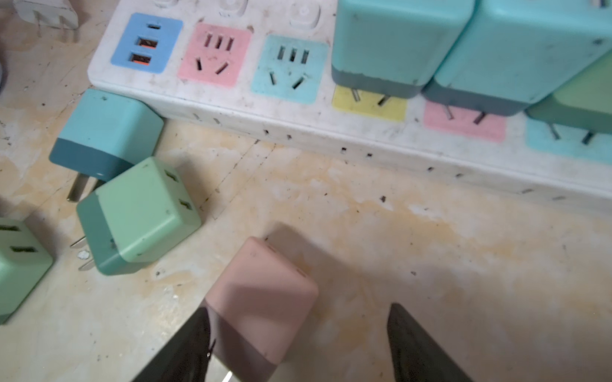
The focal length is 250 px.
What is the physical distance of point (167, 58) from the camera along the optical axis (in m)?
0.13

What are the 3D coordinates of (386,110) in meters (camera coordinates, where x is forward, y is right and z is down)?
(0.120, 0.038, -0.036)

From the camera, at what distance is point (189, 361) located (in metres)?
0.08

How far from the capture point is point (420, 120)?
11.8 cm

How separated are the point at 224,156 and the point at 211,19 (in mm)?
73

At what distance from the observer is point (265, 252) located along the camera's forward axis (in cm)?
10.9

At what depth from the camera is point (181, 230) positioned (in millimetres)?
125

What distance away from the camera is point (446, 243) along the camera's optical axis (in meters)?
0.13

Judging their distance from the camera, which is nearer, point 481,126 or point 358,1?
point 358,1

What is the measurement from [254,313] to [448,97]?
0.12 metres

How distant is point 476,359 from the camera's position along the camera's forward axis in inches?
4.84

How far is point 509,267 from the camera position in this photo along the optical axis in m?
0.13

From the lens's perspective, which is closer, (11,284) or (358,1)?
(358,1)

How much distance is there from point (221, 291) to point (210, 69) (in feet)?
0.34

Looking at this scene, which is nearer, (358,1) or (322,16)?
(358,1)

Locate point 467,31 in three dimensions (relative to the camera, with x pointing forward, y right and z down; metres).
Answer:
(0.085, 0.054, -0.050)
